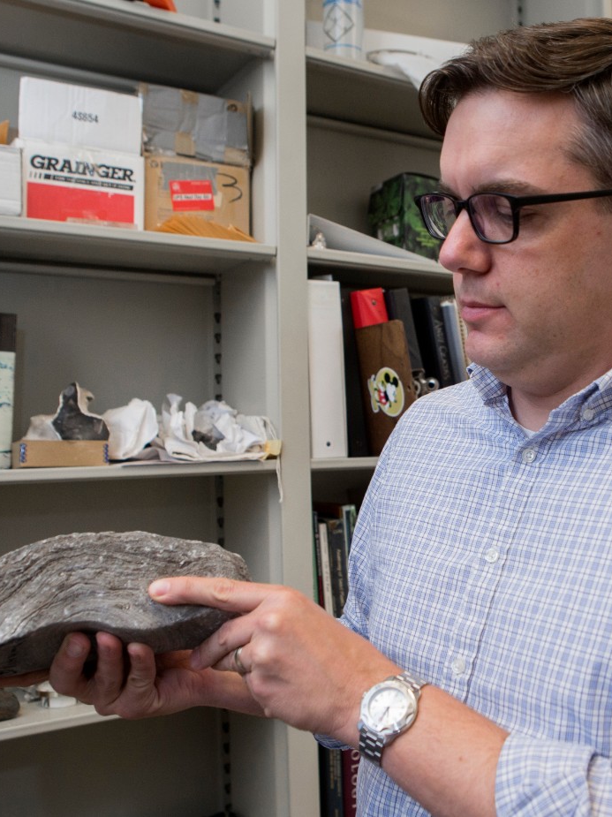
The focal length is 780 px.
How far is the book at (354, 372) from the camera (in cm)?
177.9
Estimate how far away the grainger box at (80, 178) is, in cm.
148.7
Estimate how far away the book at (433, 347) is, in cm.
185.8
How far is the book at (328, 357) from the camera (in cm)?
169.4
